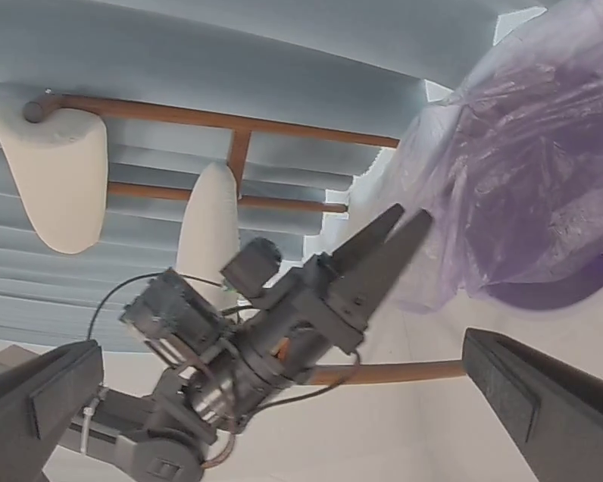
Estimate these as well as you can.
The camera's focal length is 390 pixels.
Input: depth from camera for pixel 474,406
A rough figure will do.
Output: 631 mm.
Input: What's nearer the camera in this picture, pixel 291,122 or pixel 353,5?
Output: Pixel 353,5.
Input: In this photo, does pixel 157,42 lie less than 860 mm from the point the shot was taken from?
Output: Yes.
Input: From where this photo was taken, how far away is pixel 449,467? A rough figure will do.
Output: 662 mm.
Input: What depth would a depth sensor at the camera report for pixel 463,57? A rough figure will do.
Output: 557 mm.
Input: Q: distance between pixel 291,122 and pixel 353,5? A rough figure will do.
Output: 219 mm.
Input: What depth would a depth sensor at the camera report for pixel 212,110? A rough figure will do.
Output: 571 mm.
